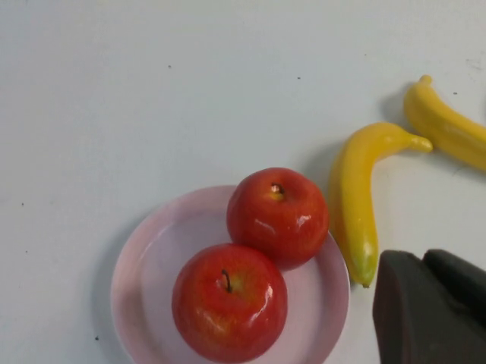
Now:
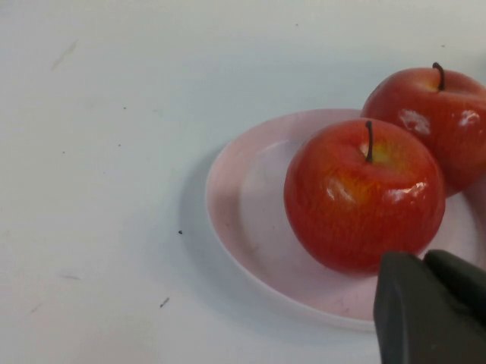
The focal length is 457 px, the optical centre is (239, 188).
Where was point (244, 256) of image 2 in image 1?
[152, 351]
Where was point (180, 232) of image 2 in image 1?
[96, 338]
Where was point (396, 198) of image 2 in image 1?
[249, 326]
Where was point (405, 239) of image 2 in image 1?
[260, 348]
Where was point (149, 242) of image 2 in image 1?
[72, 352]
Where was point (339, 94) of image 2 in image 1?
[214, 153]
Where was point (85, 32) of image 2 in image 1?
out of view
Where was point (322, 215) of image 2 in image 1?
[200, 342]
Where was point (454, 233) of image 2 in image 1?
[307, 293]
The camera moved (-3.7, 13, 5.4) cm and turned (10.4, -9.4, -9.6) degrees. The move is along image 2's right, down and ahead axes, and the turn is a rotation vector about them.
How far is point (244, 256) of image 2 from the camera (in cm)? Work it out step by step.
Match in image 1: (152, 351)
Lens distortion: small
Corrected for the turn = (152, 351) rotated by (-10.4, 9.4, 9.6) degrees = (189, 435)
Parallax in y = 435 - 256 = 179 px
Pixels from centre = 435 - 188 = 247 px
Depth = (focal length · move down - pixels from centre · move ahead) / parallax = (457 · 13 - 247 · 5.4) / 179 = (5941 - 1333.8) / 179 = 4607.2 / 179 = 25.7 cm
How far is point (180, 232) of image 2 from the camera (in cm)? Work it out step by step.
Match in image 1: (96, 338)
Lens distortion: small
Corrected for the turn = (96, 338) rotated by (-10.4, 9.4, 9.6) degrees = (137, 406)
Parallax in y = 406 - 232 = 174 px
Pixels from centre = 406 - 188 = 218 px
Depth = (focal length · move down - pixels from centre · move ahead) / parallax = (457 · 13 - 218 · 5.4) / 174 = (5941 - 1177.2) / 174 = 4763.8 / 174 = 27.4 cm
